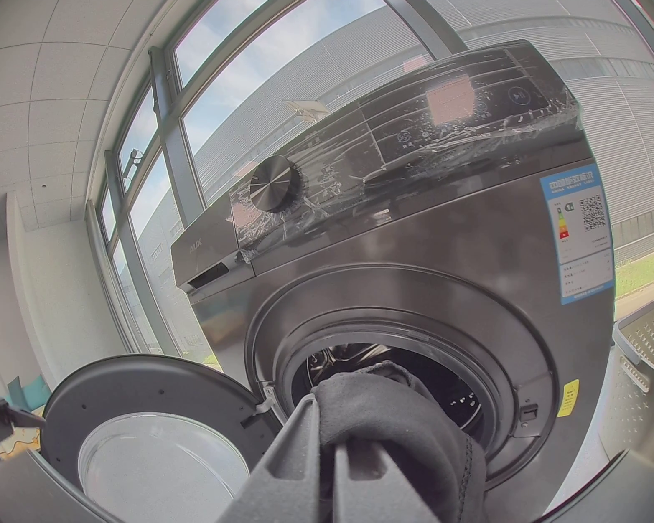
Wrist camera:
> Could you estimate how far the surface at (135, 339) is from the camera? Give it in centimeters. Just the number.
241.1
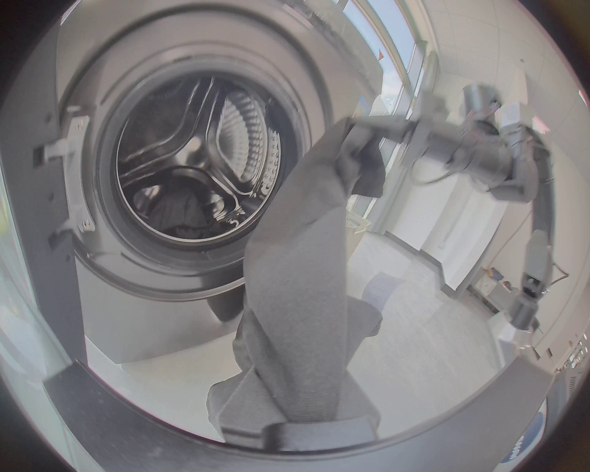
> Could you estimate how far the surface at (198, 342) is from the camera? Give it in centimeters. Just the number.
35.5
